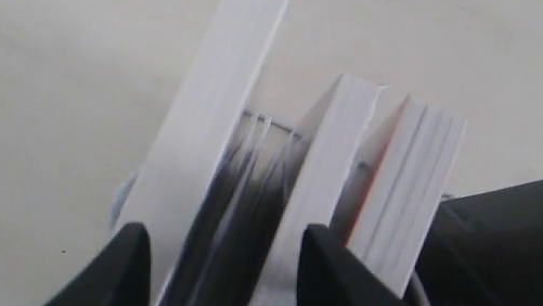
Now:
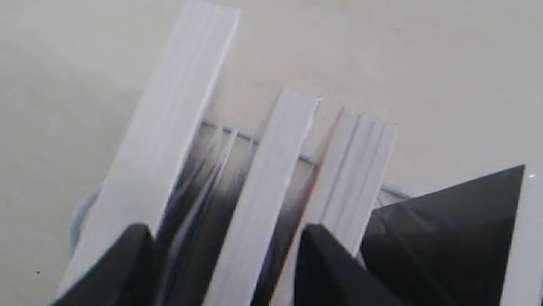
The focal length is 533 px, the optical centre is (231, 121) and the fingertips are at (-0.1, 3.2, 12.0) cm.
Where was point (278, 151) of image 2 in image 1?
[336, 141]
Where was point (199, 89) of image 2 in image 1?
[246, 70]
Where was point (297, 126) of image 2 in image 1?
[358, 115]
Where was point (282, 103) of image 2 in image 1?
[342, 90]
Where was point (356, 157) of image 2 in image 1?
[421, 152]
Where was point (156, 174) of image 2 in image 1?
[197, 162]
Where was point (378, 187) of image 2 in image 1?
[444, 184]
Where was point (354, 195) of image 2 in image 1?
[418, 193]
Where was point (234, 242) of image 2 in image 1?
[287, 236]
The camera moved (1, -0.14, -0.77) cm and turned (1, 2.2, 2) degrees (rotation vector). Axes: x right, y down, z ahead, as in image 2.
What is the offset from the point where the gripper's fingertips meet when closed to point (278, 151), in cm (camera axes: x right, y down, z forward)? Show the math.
Match in image 1: (336, 141)
Lens distortion: small
With the camera's turn undone = (336, 141) rotated by (-1, -2.2, -2) degrees = (316, 147)
Parallax in x = 316 - 278 = 38 px
Pixels from centre = 316 - 231 = 85 px
Depth = (focal length * move right - pixels from centre * move ahead) / parallax = (533 * 1 - 85 * (-0.77)) / 38 = (533 - (-65.45)) / 38 = 598.45 / 38 = 15.7 cm
Right of the camera = (x - centre x) * depth / focal length = (278 - 231) * 15.7 / 533 = 1.4 cm
Down from the camera = (y - centre y) * depth / focal length = (151 - 121) * 15.7 / 533 = 0.9 cm
Offset = (right, down, depth) - fingertips = (1.4, 0.9, 15.7) - (-0.1, 3.2, 12.0) = (1.5, -2.3, 3.7) cm
Between the fingers? no
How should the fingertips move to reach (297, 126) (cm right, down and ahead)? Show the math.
Match in image 1: (358, 115)
Lens distortion: small
With the camera's turn undone = (358, 115) rotated by (-1, -2.2, -2) degrees = (336, 120)
Parallax in x = 336 - 297 = 39 px
Pixels from centre = 336 - 231 = 105 px
Depth = (focal length * move right - pixels from centre * move ahead) / parallax = (533 * 1 - 105 * (-0.77)) / 39 = (533 - (-80.85)) / 39 = 613.85 / 39 = 15.7 cm
Right of the camera = (x - centre x) * depth / focal length = (297 - 231) * 15.7 / 533 = 1.9 cm
Down from the camera = (y - centre y) * depth / focal length = (126 - 121) * 15.7 / 533 = 0.1 cm
Offset = (right, down, depth) - fingertips = (1.9, 0.1, 15.7) - (-0.1, 3.2, 12.0) = (2.0, -3.1, 3.7) cm
Between the fingers? no
